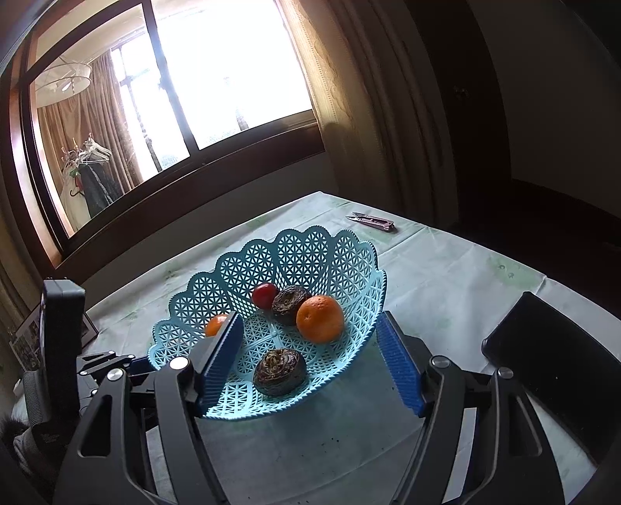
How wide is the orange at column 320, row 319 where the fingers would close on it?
37mm or so.

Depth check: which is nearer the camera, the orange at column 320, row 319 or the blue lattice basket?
Should be the orange.

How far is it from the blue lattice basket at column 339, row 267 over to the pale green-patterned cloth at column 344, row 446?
Roughly 160mm in a straight line.

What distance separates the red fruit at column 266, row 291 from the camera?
It's 242mm away.

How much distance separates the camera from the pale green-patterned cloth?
Looks like 112mm.

